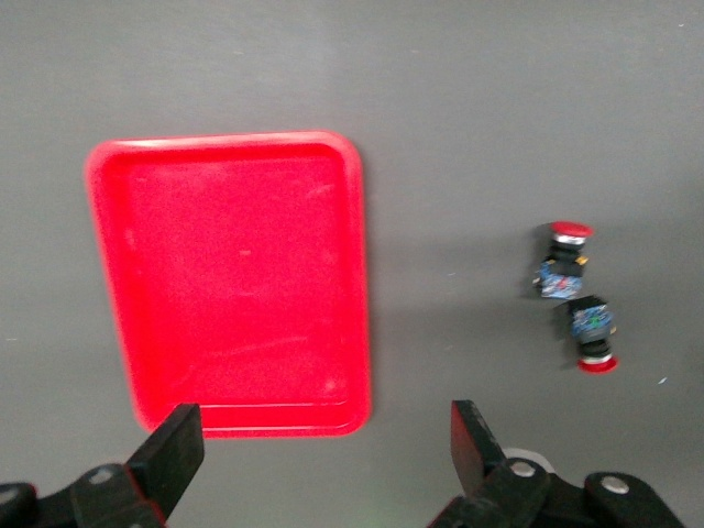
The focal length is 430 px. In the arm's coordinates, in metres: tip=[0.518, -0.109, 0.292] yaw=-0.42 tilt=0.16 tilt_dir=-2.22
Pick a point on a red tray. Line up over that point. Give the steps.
Red tray: pixel (231, 235)
Going straight down, the gripper lands at: (354, 264)
Error right in the picture ≈ -0.130 m
Error up in the picture ≈ 0.029 m
Picture right, in the arm's axes = (cos(yaw), sin(yaw)) = (cos(-0.42), sin(-0.42)) = (0.913, -0.408)
Picture up, in the arm's axes = (-sin(yaw), cos(yaw)) = (0.408, 0.913)
Move = error right × picture right + error up × picture up = -0.130 × (0.913, -0.408) + 0.029 × (0.408, 0.913) = (-0.107, 0.080) m
Goal = tip + move = (0.518, -0.109) + (-0.107, 0.080) = (0.411, -0.029) m
Length of the move = √((-0.107)² + 0.080²) = 0.134 m
Lined up to begin with (within 0.02 m)? 0.134 ≥ 0.02, so no
